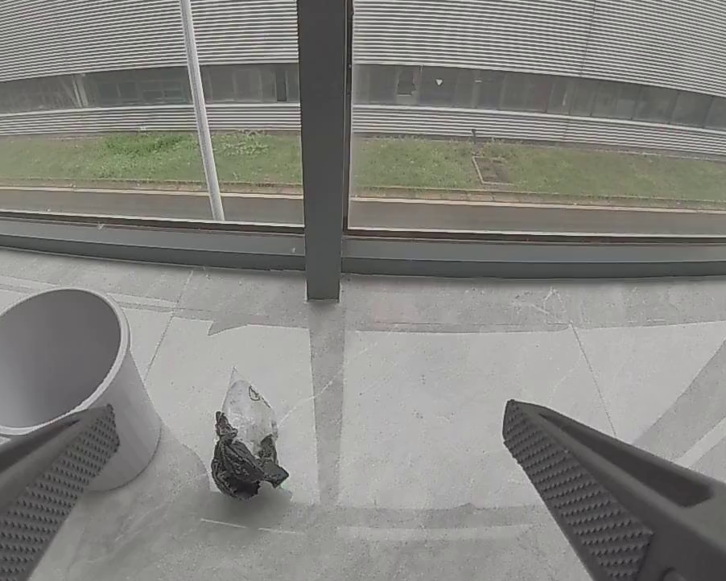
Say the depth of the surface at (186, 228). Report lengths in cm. Depth: 87.9 centimeters.
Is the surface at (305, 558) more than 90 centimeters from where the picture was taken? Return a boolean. false
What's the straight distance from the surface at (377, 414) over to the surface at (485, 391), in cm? Looks like 18.7 centimeters.
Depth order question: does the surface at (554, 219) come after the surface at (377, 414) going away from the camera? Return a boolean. true
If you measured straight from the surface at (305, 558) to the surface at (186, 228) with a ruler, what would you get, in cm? It's about 69.1 centimeters.
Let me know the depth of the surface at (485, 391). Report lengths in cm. I'd say 70.7 centimeters.
